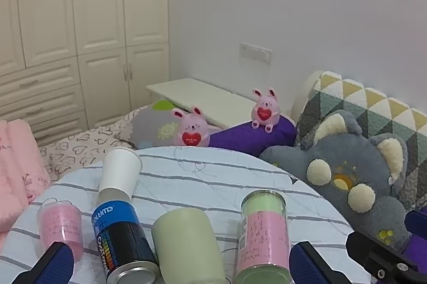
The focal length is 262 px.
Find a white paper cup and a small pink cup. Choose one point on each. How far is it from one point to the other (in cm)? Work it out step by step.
White paper cup: pixel (120, 171), depth ≈ 41.2 cm
Small pink cup: pixel (60, 226), depth ≈ 31.0 cm
Gap in the image plane ≈ 9.3 cm
Depth gap = 41.2 − 31.0 = 10.2 cm
Total distance = √(gap in the image plane² + depth gap²) = √(9.3² + 10.2²) = 13.8 cm
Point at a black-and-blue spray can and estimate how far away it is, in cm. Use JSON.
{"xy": [124, 245], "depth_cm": 28.3}
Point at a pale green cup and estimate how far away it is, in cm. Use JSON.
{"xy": [188, 258], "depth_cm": 27.1}
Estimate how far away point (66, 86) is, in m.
1.762
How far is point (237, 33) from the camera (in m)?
1.412
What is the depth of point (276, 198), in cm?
34.5
